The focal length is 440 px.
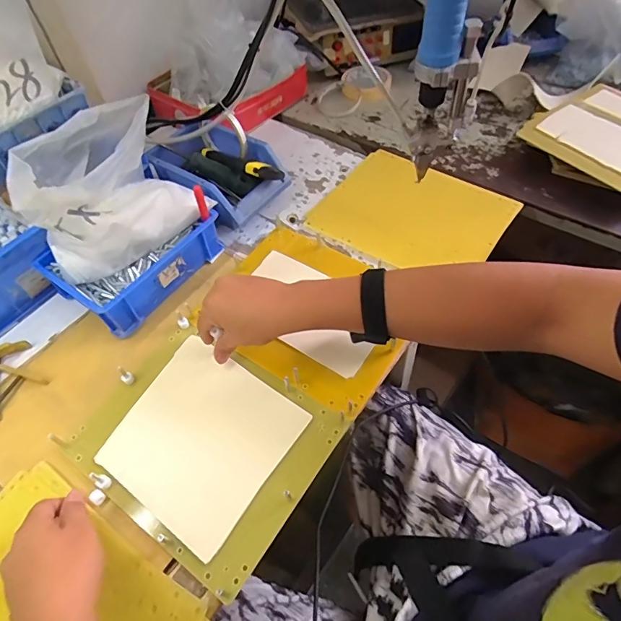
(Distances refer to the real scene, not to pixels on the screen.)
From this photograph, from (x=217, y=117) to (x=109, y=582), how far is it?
0.57 meters

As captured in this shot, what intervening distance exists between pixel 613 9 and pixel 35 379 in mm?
1008

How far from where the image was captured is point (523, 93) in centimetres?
78.6

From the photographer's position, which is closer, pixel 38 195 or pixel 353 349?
pixel 38 195

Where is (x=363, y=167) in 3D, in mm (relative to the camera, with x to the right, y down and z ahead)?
(84, -225, 689)

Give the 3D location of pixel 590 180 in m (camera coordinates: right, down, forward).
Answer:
(0.409, -0.189, 0.639)

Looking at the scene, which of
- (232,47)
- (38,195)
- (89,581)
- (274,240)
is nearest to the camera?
(89,581)

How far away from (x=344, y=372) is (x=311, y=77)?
0.63 meters

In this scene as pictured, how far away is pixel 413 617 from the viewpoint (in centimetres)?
43.3

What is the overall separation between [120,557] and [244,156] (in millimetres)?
521

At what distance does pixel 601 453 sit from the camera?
1.03m

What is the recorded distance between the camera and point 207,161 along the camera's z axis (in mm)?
637

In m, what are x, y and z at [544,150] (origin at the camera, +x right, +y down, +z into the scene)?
(0.351, -0.240, 0.656)

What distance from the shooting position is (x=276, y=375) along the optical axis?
0.49 m

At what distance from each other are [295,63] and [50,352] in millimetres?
634

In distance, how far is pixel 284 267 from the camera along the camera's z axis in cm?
58.2

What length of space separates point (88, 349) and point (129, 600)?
0.28 meters

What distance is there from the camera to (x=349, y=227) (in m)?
0.62

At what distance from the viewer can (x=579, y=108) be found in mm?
689

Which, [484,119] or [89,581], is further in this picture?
[484,119]

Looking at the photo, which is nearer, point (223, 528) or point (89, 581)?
point (89, 581)

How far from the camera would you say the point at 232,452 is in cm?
45.5

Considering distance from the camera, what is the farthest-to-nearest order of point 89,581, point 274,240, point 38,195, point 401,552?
1. point 274,240
2. point 401,552
3. point 38,195
4. point 89,581
